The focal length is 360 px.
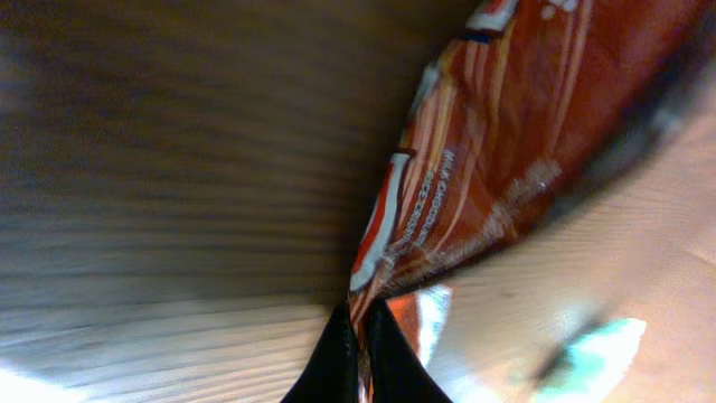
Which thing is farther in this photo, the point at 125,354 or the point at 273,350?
the point at 273,350

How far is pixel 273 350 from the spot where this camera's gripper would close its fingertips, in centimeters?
2.4

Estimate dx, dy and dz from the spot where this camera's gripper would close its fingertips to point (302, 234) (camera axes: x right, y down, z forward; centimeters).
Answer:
(-1.2, -2.7, -1.1)

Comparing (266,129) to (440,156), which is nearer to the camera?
(266,129)

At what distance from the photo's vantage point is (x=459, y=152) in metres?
0.09

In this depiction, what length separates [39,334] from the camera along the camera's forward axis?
0.201 ft

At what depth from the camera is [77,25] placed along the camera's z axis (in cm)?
4.4

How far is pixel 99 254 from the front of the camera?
60 millimetres

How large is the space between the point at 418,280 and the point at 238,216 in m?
0.06

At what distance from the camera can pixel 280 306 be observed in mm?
92

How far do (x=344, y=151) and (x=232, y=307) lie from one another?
0.144ft

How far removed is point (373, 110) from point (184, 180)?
39 mm

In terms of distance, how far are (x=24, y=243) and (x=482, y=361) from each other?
225 millimetres

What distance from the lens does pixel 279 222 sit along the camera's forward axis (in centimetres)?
7.8

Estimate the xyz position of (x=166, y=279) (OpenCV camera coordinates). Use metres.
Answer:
(-0.036, 0.015, 0.070)

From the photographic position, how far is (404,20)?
69mm

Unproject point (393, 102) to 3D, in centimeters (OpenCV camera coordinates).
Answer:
(0.8, -2.1, 7.6)

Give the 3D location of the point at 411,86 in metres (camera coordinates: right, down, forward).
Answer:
(0.012, -0.024, 0.076)

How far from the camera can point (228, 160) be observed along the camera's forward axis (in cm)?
6.4

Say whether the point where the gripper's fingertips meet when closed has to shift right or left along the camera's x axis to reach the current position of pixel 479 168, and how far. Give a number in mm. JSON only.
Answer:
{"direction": "right", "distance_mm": 35}

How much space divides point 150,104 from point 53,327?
43mm

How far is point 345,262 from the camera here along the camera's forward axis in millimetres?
96

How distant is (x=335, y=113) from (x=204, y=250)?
0.122 feet
